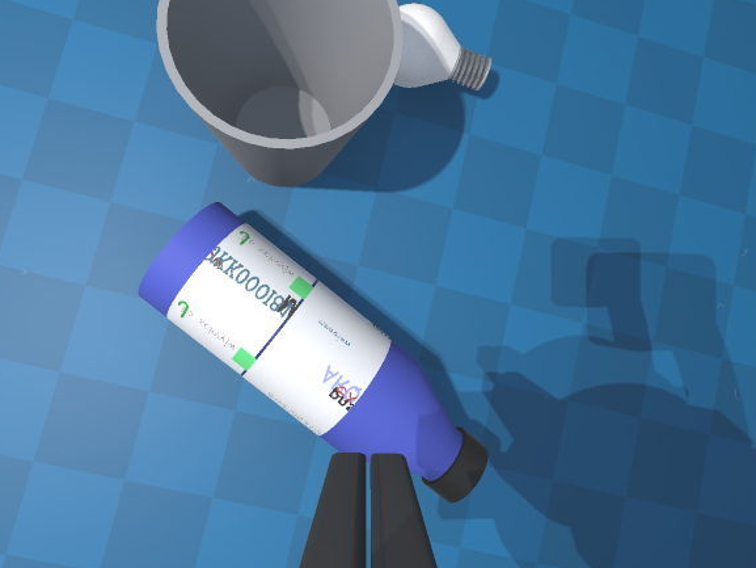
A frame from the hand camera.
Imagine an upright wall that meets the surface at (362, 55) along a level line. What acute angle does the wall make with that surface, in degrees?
About 7°
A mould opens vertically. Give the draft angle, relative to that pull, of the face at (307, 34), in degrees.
About 7°
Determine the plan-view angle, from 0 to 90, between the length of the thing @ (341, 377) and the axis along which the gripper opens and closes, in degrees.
About 38°
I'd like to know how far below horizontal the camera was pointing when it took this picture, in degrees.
About 79°
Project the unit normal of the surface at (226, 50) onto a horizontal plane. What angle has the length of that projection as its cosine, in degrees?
About 7°
